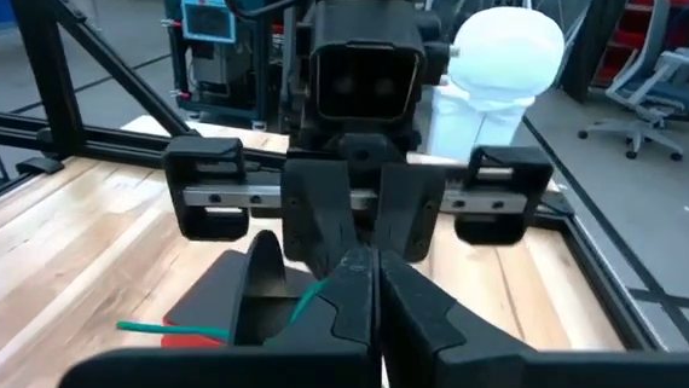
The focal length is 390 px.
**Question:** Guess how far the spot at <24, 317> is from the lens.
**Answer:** Close to 0.33 m.

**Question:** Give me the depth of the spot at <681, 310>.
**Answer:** 1.52 m.

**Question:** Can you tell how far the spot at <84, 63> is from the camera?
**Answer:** It's about 3.26 m away.

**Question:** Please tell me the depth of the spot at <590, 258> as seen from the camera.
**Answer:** 0.46 m from the camera.

